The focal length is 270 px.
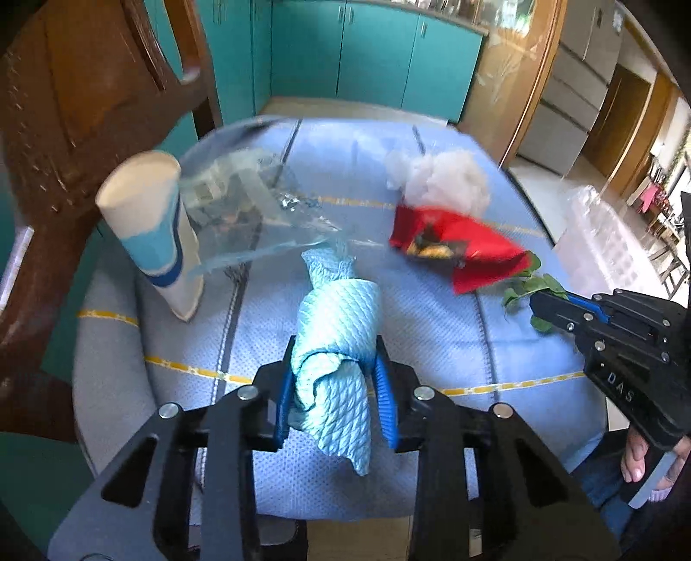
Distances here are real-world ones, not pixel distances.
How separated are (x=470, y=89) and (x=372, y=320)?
1.912 m

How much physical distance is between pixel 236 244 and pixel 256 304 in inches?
2.20

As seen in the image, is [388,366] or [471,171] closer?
[388,366]

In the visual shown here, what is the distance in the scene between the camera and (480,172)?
17.7 centimetres

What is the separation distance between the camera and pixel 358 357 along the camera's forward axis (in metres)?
0.096

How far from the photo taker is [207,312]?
156 mm

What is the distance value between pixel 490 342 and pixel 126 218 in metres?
0.225

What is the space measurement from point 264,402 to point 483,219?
0.244 m

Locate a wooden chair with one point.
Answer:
[87,99]

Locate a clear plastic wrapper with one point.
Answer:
(251, 212)

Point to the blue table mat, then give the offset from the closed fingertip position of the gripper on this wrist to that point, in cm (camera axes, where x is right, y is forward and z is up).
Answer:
(432, 328), offset (6.2, 2.8, 0.3)

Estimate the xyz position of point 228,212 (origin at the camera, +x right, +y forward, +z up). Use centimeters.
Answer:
(-8.3, 19.0, 5.0)

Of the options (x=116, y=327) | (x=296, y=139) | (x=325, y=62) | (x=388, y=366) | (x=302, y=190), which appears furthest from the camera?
(x=325, y=62)

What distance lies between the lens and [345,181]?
0.242m

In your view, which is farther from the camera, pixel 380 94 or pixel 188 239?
pixel 380 94

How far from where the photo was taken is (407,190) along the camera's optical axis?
17.8 cm

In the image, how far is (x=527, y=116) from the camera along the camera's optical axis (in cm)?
82.7

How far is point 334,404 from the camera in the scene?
0.085 meters

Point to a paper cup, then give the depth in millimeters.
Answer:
(151, 229), 111 millimeters

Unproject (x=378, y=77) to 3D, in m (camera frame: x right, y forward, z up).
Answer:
(0.265, 1.276, 1.229)

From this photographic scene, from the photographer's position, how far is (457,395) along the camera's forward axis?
0.435 ft

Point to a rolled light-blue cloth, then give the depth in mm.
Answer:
(335,328), 100 mm
